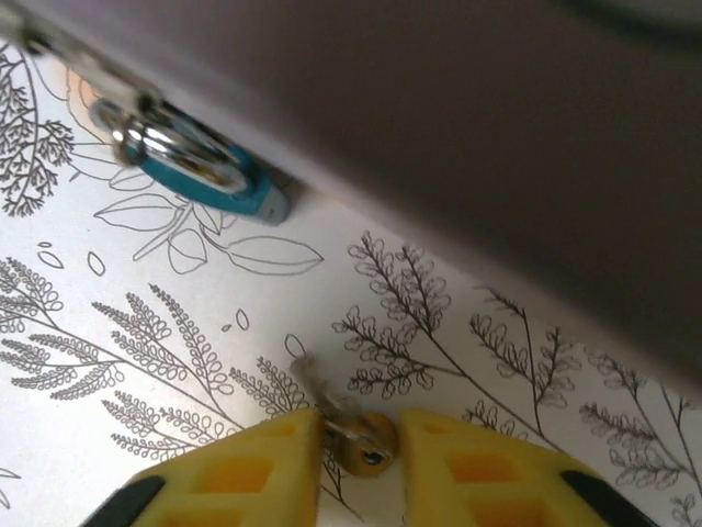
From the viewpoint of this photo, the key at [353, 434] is 9.3cm away.
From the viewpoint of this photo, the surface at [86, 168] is 9.2cm away.
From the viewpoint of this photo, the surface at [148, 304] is 9.4cm away.
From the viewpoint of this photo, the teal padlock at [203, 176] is 5.4cm away.
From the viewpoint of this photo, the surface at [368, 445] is 9.3cm away.
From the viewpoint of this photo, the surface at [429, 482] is 6.2cm away.
